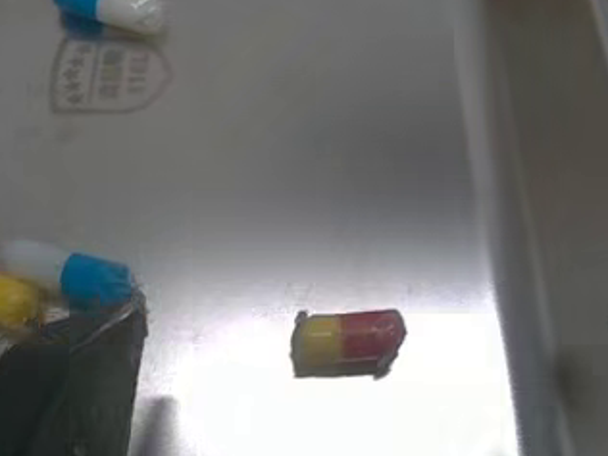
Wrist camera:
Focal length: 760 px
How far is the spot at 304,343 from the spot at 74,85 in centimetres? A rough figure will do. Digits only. 8
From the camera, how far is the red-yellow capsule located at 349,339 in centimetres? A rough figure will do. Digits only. 12
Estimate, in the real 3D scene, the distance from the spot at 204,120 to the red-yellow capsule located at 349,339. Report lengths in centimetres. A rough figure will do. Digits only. 6
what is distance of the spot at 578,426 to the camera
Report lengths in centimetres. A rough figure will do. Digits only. 11
